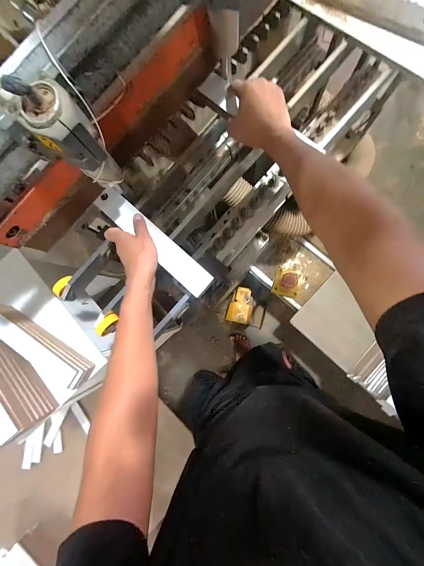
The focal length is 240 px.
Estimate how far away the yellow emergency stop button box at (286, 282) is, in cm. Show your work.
Edges: (291, 269), (282, 297)
True size ≈ 7.7 cm
Size in the image = √((291 - 282)² + (297 - 269)²) = 29 px
Depth = focal length · true size / size in the image = 240 · 7.7 / 29 = 63.7 cm
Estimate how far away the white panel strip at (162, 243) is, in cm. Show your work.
Edges: (102, 193), (206, 290)
True size ≈ 25.3 cm
Size in the image = √((206 - 102)² + (290 - 193)²) = 142 px
Depth = focal length · true size / size in the image = 240 · 25.3 / 142 = 42.8 cm
